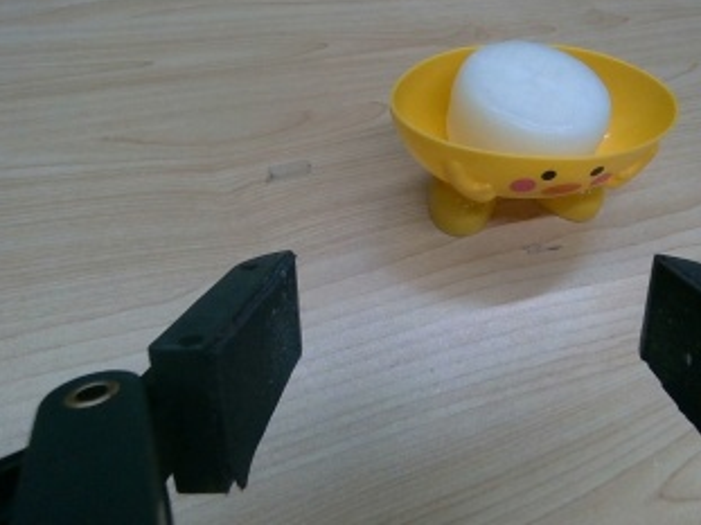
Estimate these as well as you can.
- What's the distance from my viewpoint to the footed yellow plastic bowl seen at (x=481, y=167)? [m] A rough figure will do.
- The depth is 0.18 m.
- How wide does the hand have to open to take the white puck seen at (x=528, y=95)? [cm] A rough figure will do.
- About 6 cm.
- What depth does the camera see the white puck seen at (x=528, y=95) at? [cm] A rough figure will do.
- That's 19 cm.
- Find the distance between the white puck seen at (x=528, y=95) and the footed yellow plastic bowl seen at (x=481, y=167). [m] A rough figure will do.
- The distance is about 0.03 m.
